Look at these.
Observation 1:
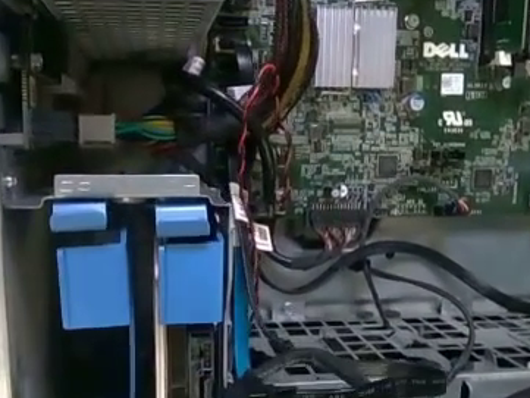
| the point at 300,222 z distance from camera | 330mm |
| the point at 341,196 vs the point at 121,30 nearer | the point at 121,30 |
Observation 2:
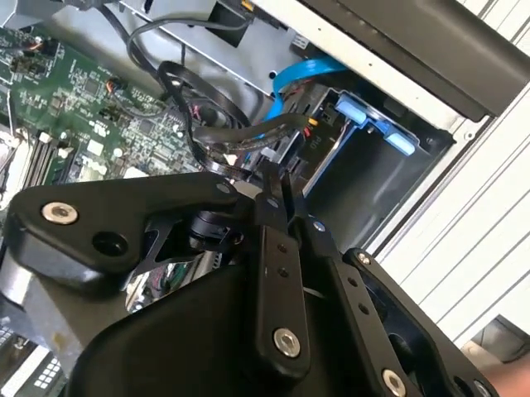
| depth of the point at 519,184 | 343mm |
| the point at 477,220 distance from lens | 360mm |
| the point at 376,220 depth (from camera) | 200mm |
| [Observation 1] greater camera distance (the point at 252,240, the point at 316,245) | the point at 316,245 |
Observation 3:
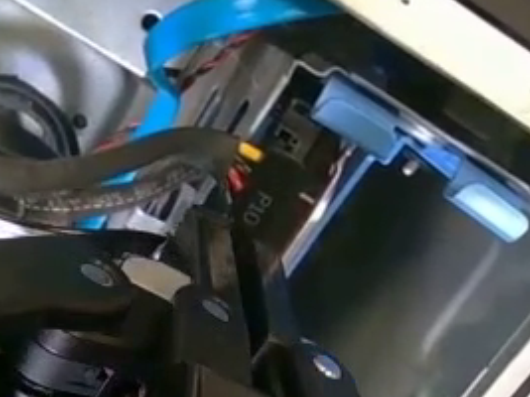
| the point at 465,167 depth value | 161mm |
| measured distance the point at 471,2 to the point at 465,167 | 36mm |
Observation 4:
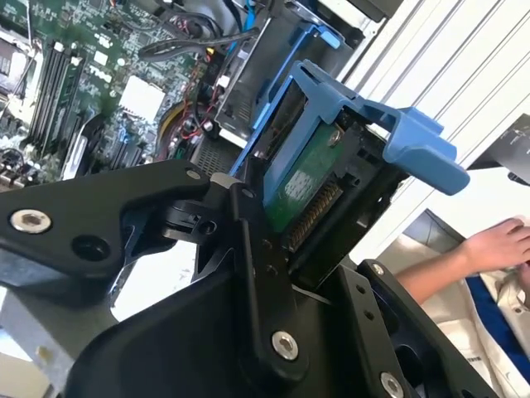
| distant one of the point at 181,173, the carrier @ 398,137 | the point at 181,173 |
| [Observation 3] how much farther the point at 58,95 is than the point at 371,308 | 53mm |
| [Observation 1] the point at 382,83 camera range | 324mm |
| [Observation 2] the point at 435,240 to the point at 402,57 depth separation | 225mm |
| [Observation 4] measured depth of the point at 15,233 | 60mm |
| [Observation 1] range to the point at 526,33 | 320mm |
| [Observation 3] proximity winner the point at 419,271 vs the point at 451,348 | the point at 451,348 |
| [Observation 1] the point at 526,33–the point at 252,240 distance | 184mm |
